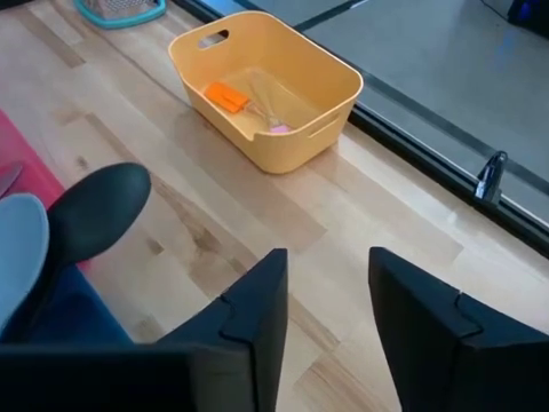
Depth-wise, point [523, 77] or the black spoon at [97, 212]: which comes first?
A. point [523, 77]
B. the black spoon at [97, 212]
B
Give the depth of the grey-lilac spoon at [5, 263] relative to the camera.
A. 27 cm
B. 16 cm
A
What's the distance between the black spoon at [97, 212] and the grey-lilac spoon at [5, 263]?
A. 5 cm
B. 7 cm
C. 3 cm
B
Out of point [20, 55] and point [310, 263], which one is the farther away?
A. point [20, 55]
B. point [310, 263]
A
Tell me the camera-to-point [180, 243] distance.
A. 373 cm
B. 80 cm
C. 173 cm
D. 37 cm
D
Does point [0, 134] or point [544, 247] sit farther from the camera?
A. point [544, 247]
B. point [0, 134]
B
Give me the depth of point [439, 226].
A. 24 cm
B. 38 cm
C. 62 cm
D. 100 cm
B
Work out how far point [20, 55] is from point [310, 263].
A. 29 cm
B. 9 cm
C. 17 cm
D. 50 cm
D
